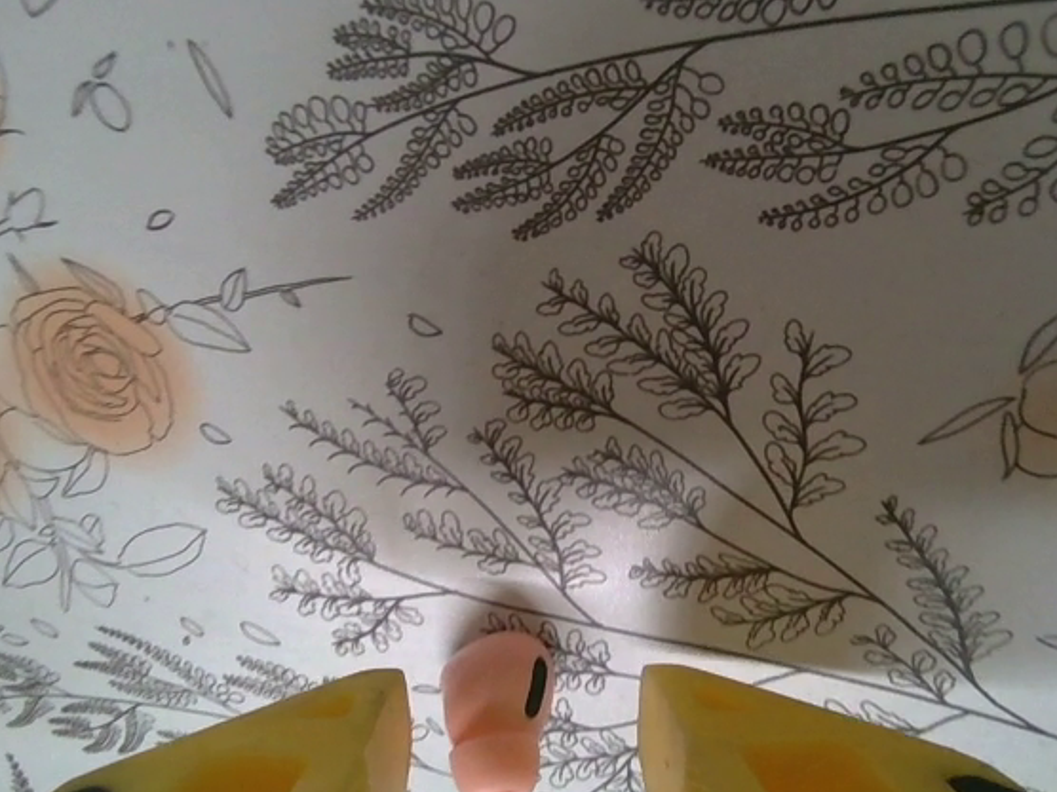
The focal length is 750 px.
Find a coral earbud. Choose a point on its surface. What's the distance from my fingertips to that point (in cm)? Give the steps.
Where the fingertips would meet: pixel (524, 699), depth ≈ 9.3 cm
Coral earbud: pixel (499, 682), depth ≈ 10.1 cm
Forward = object depth - fingertip depth = 10.1 - 9.3 = 0.8 cm
Right of the fingertips ≈ -0.3 cm
Down from the fingertips ≈ 0.0 cm
Straight-line distance = sqrt(forward^2 + right^2 + down^2) = sqrt(0.8^2 + (-0.3)^2 + 0.0^2) = 0.9 cm
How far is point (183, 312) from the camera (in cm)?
9.7
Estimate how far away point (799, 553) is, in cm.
8.9
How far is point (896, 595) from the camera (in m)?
0.088
